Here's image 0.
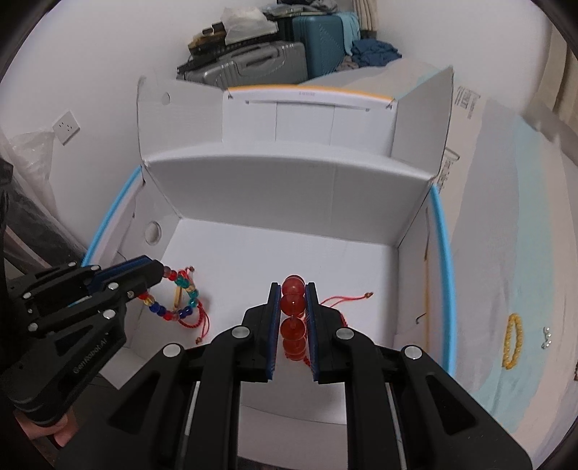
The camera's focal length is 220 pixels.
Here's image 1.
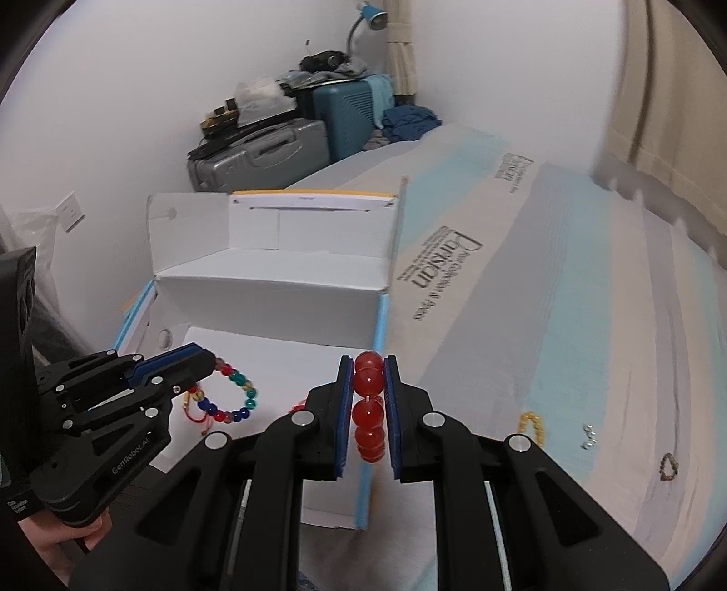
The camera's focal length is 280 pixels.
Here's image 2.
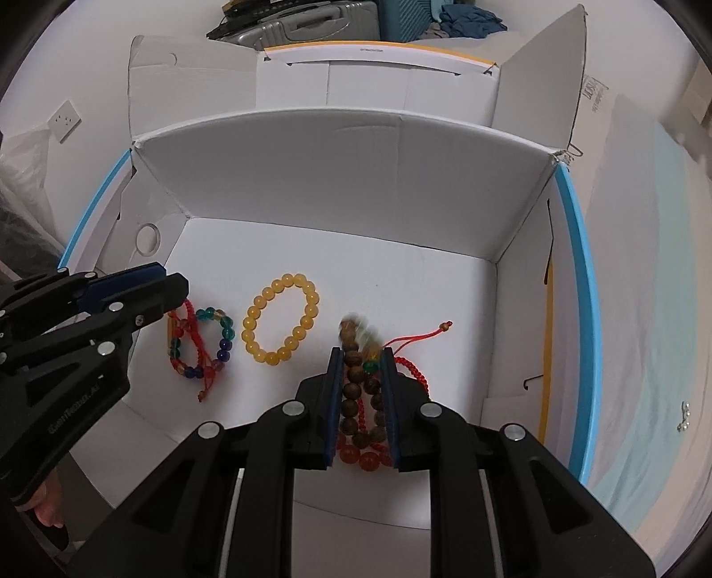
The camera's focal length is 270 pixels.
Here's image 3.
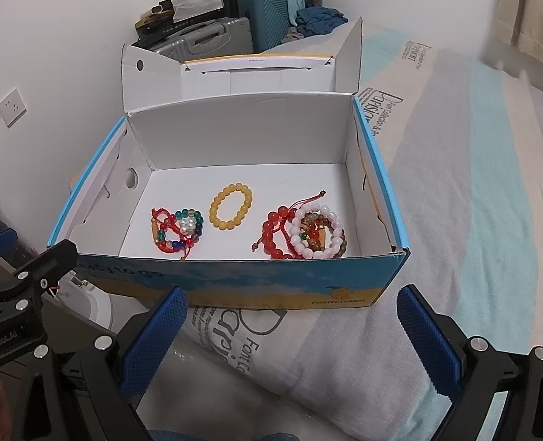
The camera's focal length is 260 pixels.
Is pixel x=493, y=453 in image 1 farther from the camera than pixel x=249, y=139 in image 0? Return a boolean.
False
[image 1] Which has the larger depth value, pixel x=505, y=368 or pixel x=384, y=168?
Pixel x=384, y=168.
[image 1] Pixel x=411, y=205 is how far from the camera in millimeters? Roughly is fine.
647 mm.
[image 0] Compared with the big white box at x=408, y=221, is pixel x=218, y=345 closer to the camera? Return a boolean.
True
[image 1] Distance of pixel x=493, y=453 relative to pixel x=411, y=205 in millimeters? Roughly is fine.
643 mm.
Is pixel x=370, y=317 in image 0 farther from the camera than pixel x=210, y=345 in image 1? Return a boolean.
False
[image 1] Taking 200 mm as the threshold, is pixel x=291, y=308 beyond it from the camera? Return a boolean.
True
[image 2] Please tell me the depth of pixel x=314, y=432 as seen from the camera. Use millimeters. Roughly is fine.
71 mm.
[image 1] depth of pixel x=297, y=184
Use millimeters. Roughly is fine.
790 mm.
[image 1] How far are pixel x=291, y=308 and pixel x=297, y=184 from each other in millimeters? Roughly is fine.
593 mm.
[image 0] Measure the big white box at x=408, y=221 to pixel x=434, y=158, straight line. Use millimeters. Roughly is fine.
76 mm.
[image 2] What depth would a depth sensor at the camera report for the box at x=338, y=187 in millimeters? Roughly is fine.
184 mm.
